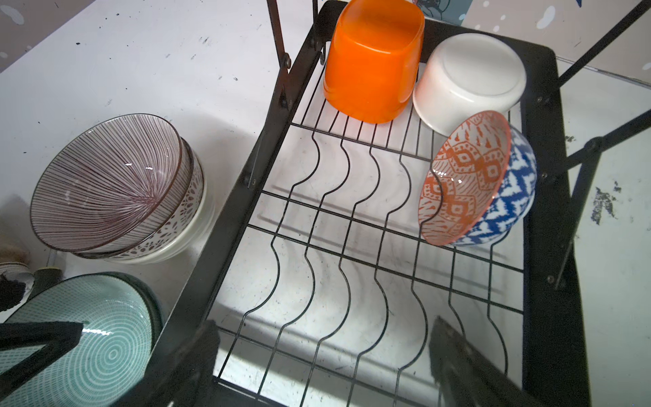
**If this photo were rotated 180 degrees, which side would the patterned bowl @ x=112, y=187 be on, right or left?**
right

**If you covered the half of the photo that does show the white bowl @ x=473, y=79, which half would stay visible, right or left?**
left

**If the camera had to dodge the patterned bowl @ x=112, y=187, which way should it dodge, left or right?**
right

